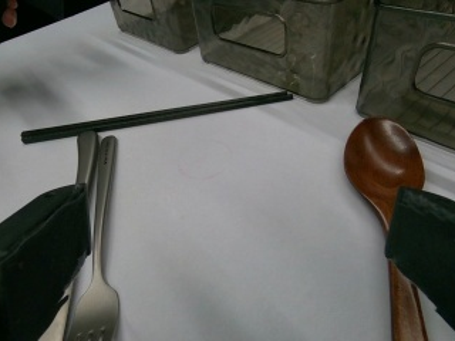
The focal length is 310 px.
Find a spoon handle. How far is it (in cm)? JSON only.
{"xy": [405, 309], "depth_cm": 12.8}
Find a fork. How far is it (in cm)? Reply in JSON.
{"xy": [94, 323], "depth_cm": 14.8}
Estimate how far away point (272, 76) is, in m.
0.26
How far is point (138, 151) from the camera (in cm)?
24.1
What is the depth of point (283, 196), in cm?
18.5
